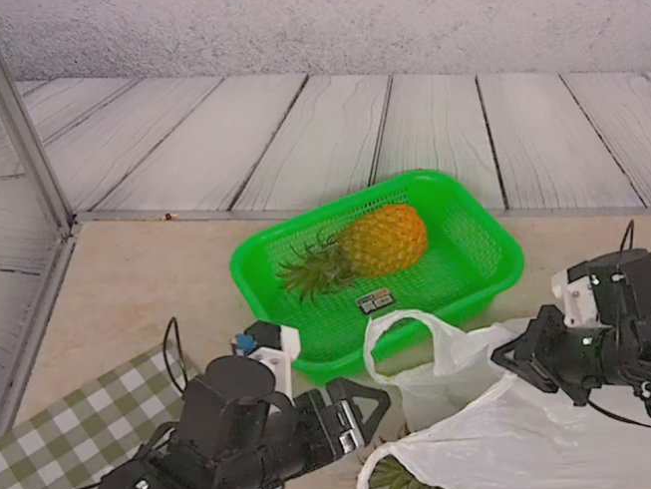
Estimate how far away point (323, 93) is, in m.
1.108
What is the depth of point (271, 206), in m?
1.264
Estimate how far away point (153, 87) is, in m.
1.092
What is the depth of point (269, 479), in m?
0.643
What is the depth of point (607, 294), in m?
0.680
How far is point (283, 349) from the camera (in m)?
0.715
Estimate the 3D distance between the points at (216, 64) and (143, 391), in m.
0.467
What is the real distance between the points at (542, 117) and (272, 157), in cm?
42.1
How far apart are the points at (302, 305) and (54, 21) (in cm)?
51.4
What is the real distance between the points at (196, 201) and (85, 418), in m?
0.429
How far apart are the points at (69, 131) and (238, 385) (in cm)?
74.0
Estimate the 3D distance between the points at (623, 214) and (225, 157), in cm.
66.0
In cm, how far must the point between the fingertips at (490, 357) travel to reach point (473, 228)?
31.5
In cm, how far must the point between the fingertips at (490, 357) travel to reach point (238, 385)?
35.0
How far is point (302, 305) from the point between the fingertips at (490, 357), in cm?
36.1
